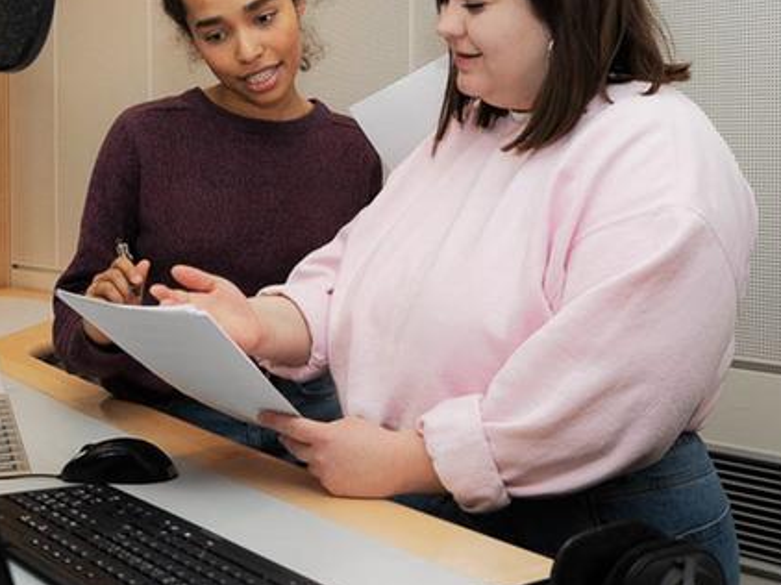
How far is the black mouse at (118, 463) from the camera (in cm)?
143.4
